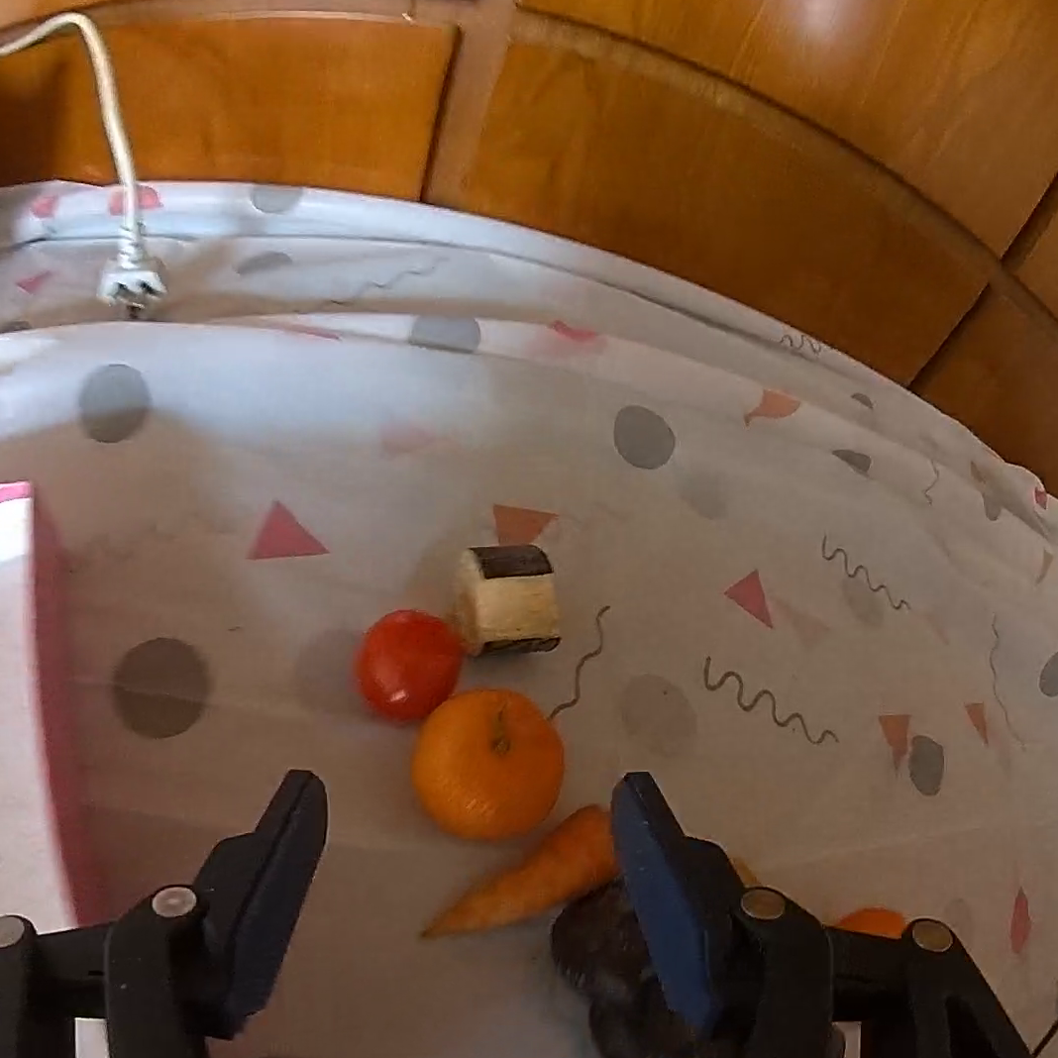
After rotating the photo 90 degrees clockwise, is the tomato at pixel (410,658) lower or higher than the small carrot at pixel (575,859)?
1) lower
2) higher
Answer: 2)
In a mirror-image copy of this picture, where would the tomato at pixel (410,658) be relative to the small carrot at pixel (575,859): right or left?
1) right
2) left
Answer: 1)
